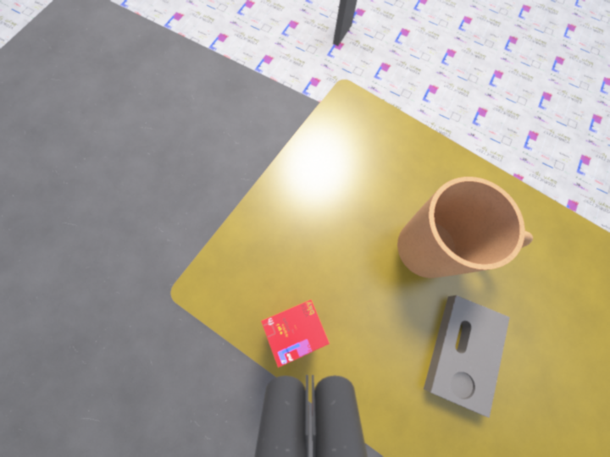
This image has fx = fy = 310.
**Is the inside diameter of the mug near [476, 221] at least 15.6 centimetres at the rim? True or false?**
False.

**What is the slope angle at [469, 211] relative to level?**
About 86 deg.

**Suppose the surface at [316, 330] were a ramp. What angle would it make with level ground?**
About 0 deg.

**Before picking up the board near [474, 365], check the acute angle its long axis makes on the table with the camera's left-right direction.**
About 68 deg.

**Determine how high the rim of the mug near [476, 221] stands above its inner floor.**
About 10.7 centimetres.

